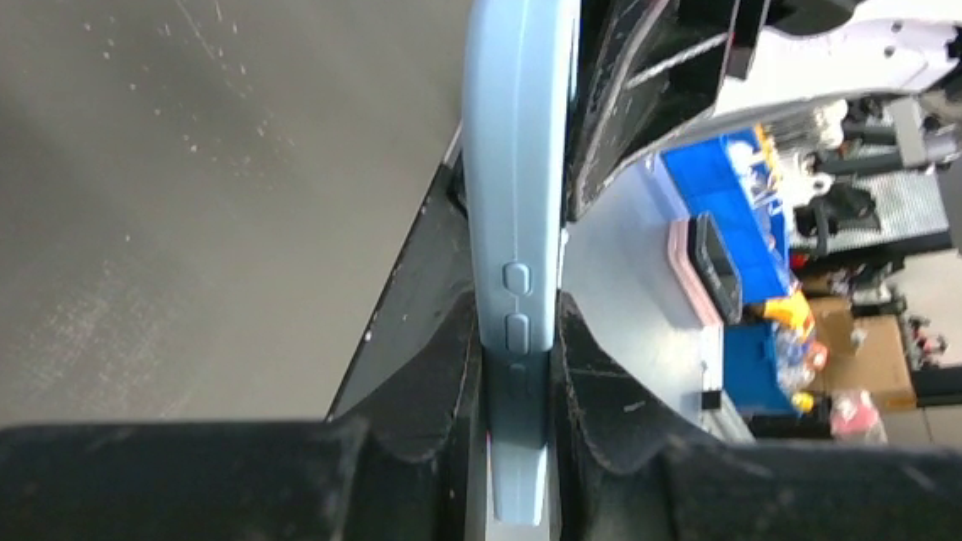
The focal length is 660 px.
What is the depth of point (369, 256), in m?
0.392
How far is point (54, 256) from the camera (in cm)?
24.5
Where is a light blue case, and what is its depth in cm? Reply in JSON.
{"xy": [526, 14], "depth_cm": 7.4}
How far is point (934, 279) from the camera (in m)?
4.496
